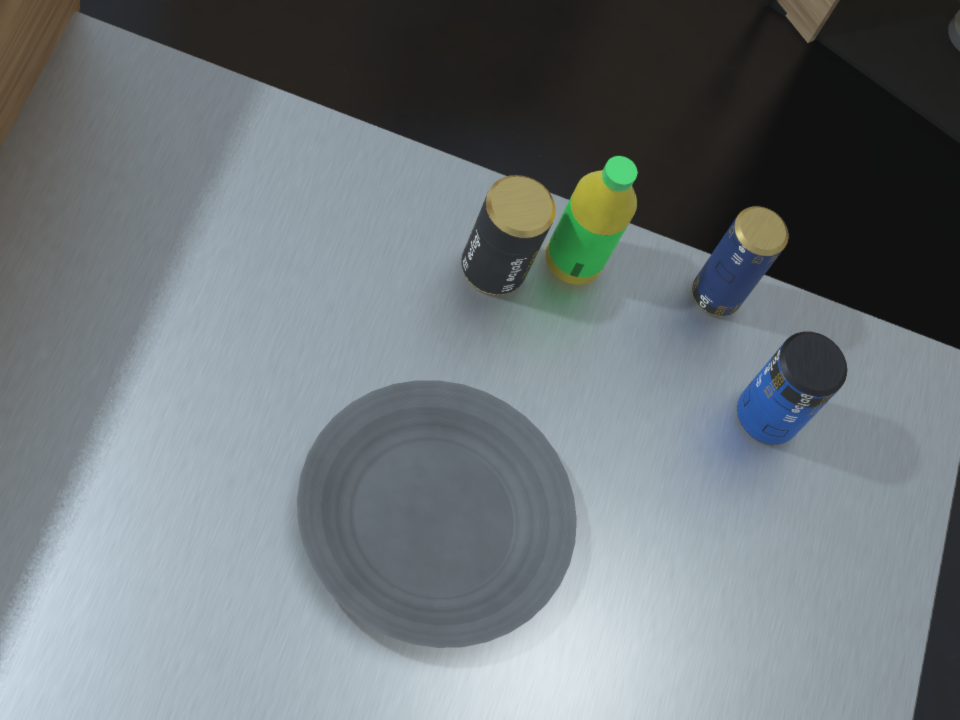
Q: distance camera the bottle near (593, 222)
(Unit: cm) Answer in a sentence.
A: The depth is 158 cm.
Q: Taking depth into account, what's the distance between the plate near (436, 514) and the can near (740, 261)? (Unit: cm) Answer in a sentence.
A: The distance is about 37 cm.
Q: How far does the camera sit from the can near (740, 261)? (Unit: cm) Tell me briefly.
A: Depth: 161 cm.
